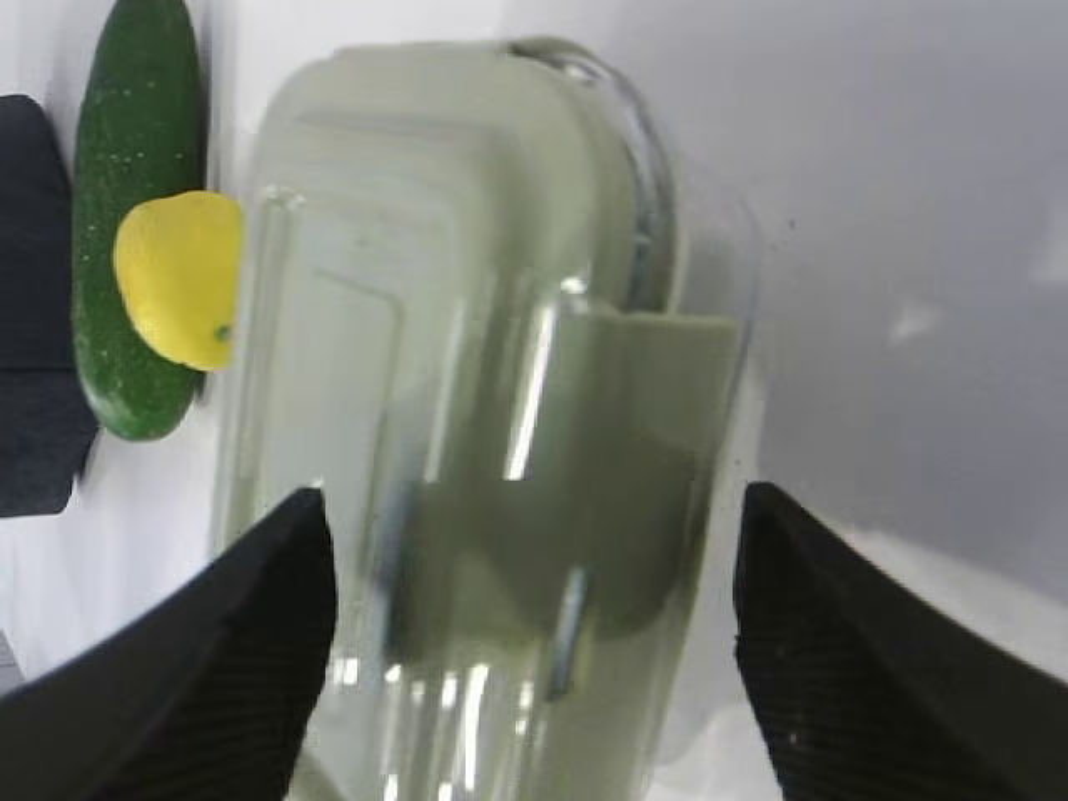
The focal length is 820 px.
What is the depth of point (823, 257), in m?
0.13
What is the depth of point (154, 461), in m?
0.37
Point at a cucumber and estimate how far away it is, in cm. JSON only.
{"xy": [139, 154], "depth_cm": 30.2}
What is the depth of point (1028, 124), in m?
0.11
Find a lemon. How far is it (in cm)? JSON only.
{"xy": [176, 242], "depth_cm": 25.3}
